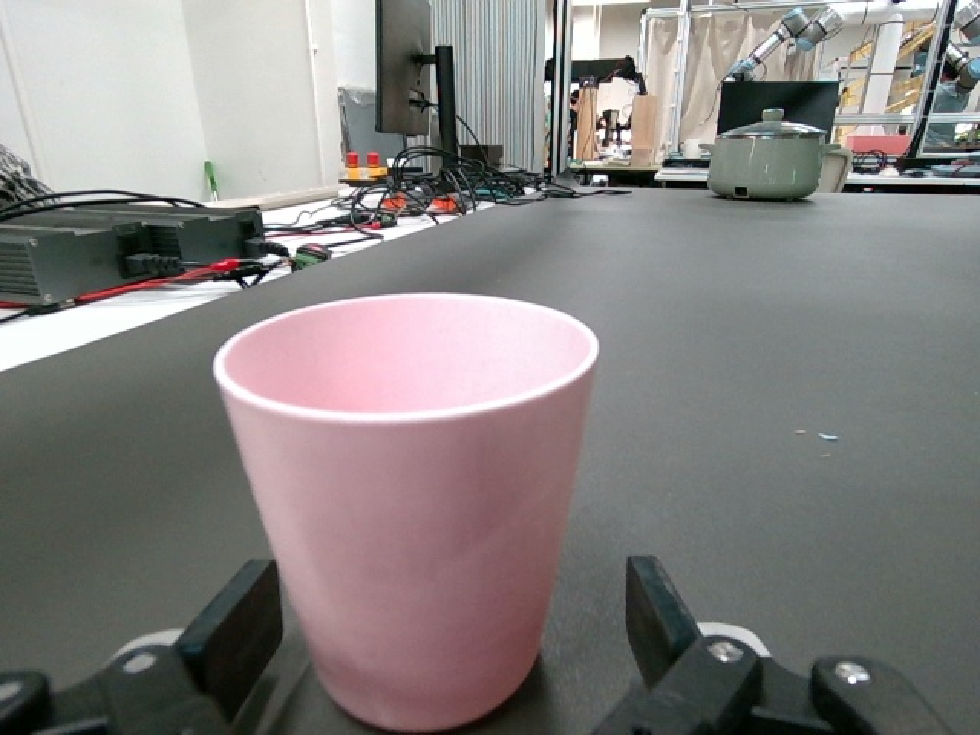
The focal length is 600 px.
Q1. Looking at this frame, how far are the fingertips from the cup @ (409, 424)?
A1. About 9.4 cm

